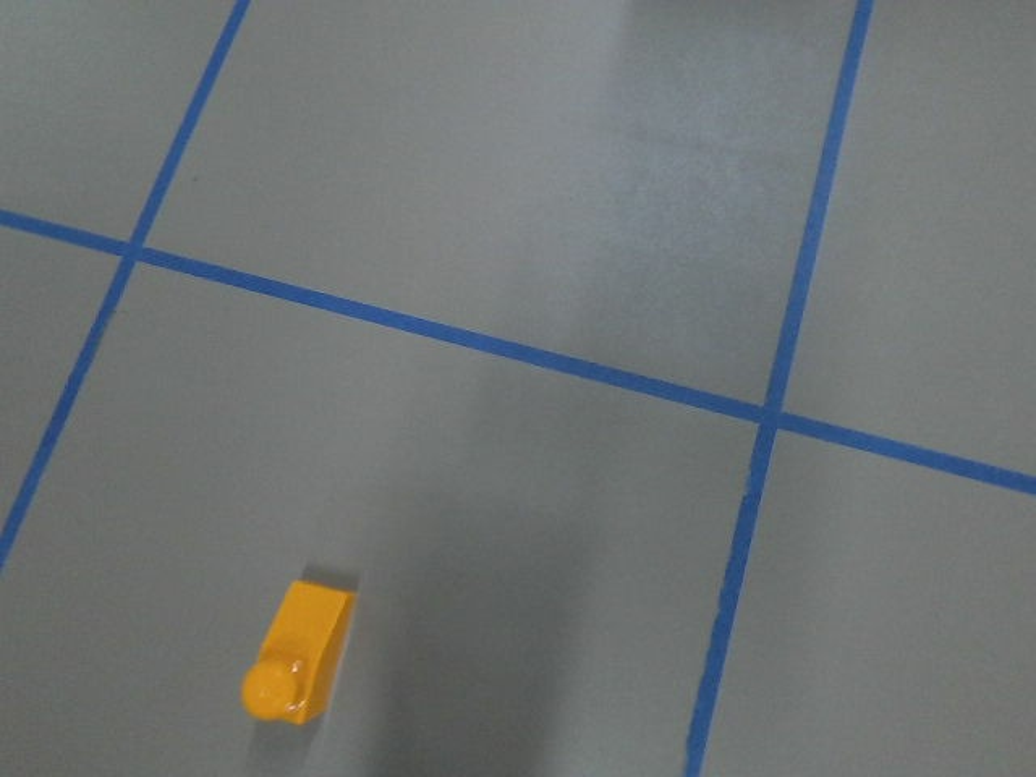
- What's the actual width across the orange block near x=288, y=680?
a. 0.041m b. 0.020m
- a
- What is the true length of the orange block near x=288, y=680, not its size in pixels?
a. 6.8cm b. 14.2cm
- a
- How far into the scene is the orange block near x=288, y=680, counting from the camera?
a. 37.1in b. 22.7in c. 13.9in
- c
